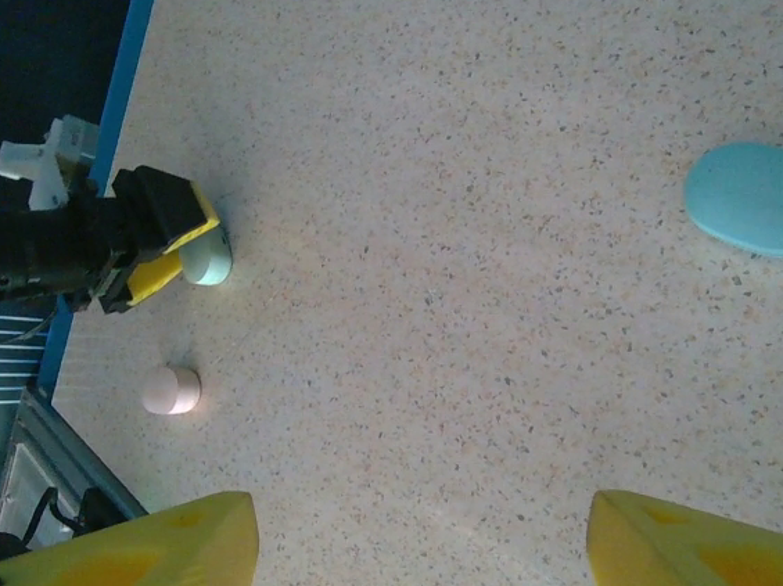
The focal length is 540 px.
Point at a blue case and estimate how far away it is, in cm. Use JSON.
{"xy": [767, 200], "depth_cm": 22.1}
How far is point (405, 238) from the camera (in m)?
0.356
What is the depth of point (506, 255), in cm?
31.3
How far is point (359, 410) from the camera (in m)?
0.365
